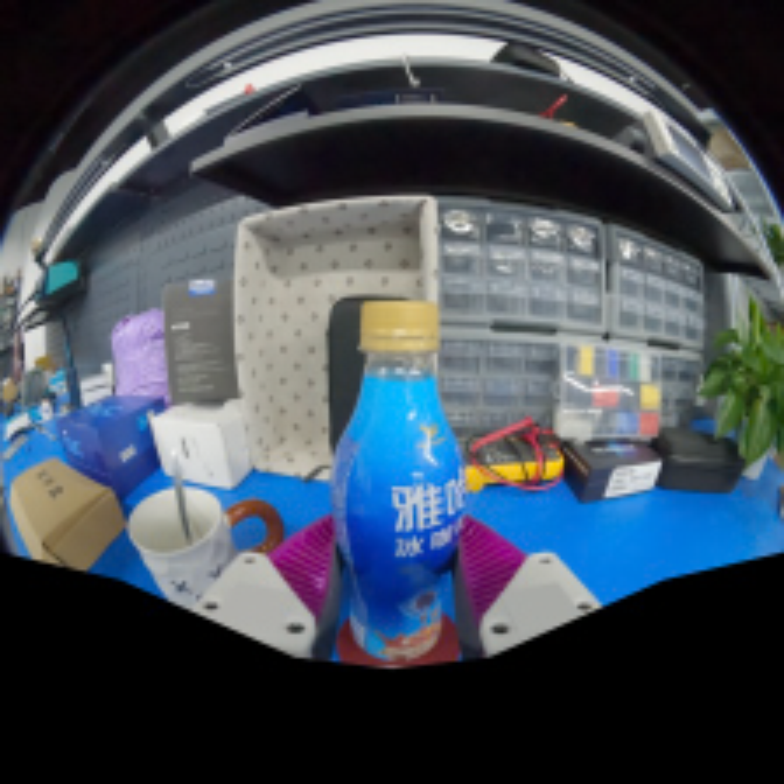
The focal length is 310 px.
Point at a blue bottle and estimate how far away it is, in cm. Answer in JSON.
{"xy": [397, 474], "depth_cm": 9.3}
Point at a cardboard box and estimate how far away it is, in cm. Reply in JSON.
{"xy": [211, 442], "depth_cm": 33.7}
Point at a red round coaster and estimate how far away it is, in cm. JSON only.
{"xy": [446, 638], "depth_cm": 16.1}
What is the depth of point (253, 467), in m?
0.41
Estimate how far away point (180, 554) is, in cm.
12.7
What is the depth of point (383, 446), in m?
0.10
